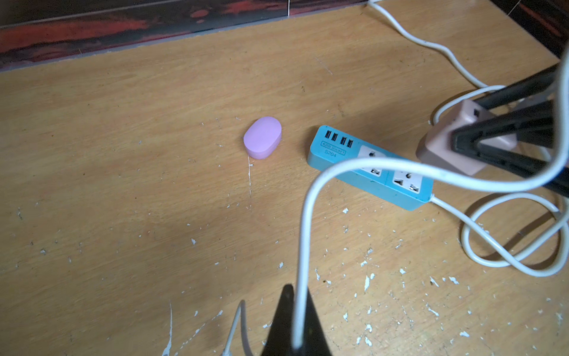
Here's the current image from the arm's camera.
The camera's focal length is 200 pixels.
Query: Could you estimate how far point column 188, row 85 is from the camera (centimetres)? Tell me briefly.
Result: The distance from the camera to point column 188, row 85 is 33.1 cm.
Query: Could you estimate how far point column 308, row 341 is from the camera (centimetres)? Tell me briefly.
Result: The distance from the camera to point column 308, row 341 is 6.4 cm.
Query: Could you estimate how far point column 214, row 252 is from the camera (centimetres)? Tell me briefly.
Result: The distance from the camera to point column 214, row 252 is 23.3 cm.
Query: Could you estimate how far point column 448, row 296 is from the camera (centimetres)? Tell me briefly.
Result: The distance from the camera to point column 448, row 296 is 22.8 cm.
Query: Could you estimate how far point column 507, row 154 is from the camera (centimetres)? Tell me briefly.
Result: The distance from the camera to point column 507, row 154 is 13.0 cm.
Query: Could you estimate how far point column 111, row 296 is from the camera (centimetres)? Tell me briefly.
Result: The distance from the camera to point column 111, row 296 is 21.2 cm.
